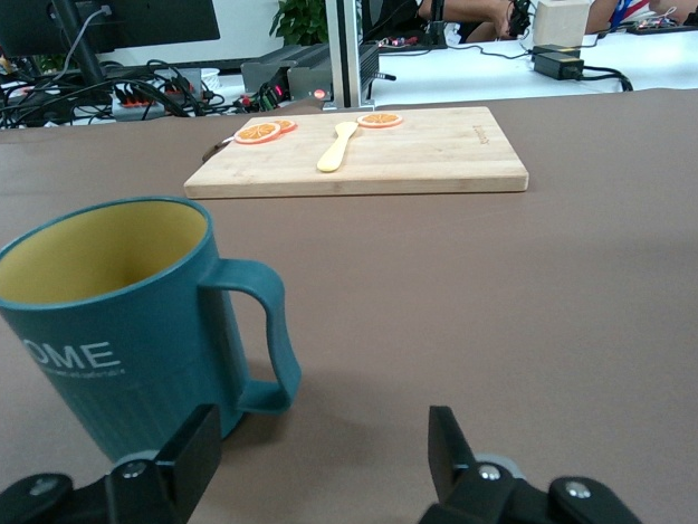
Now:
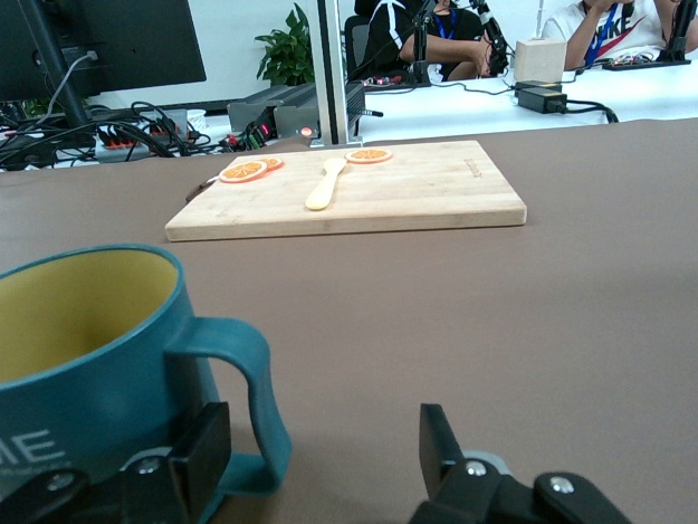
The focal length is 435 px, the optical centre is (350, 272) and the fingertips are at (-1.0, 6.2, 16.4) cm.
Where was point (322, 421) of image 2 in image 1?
[328, 359]
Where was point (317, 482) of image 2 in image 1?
[323, 406]
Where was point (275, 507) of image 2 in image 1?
[286, 424]
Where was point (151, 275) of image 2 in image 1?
[182, 223]
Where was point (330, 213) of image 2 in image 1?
[340, 175]
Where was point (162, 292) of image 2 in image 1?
[193, 238]
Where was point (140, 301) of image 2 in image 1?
[173, 245]
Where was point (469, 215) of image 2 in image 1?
[473, 180]
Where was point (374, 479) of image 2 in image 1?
[373, 407]
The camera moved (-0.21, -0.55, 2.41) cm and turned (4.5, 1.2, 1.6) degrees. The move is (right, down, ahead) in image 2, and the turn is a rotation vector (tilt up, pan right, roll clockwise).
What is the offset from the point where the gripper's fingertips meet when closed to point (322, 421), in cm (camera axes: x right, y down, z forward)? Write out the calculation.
Same point in image 1: (328, 359)
Lens distortion: small
With the camera's turn undone = (328, 359) rotated by (-4.5, -1.2, -1.6) degrees = (321, 396)
Disparity in y = 396 − 421 = -25 px
Pixels from centre = 396 − 272 = 124 px
Depth = (focal length × move down − pixels from centre × move ahead) ÷ disparity = (435 × (-0.55) − 124 × 2.41) ÷ (-25) = (-239.25 − 298.84) ÷ (-25) = -538.09 ÷ (-25) = 21.5 cm
Right of the camera = (x − centre x) × depth ÷ focal length = (322 − 350) × 21.5 ÷ 435 = -1.4 cm
Down from the camera = (y − centre y) × depth ÷ focal length = (421 − 272) × 21.5 ÷ 435 = 7.4 cm
From the fingertips = (right, down, depth) − fingertips = (-1.4, 7.4, 21.5) − (-1.0, 6.2, 16.4) = (-0.4, 1.2, 5.1) cm
Between the fingers? no
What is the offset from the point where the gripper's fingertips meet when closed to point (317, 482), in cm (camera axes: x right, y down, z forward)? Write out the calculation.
Same point in image 1: (323, 406)
Lens distortion: small
With the camera's turn undone = (323, 406) rotated by (-4.5, -1.2, -1.6) degrees = (317, 446)
Disparity in y = 446 − 482 = -36 px
Pixels from centre = 446 − 272 = 174 px
Depth = (focal length × move down − pixels from centre × move ahead) ÷ disparity = (435 × (-0.55) − 174 × 2.41) ÷ (-36) = (-239.25 − 419.34) ÷ (-36) = -658.59 ÷ (-36) = 18.3 cm
Right of the camera = (x − centre x) × depth ÷ focal length = (317 − 350) × 18.3 ÷ 435 = -1.4 cm
Down from the camera = (y − centre y) × depth ÷ focal length = (482 − 272) × 18.3 ÷ 435 = 8.8 cm
From the fingertips = (right, down, depth) − fingertips = (-1.4, 8.8, 18.3) − (-1.0, 6.2, 16.4) = (-0.4, 2.6, 1.9) cm
Between the fingers? no
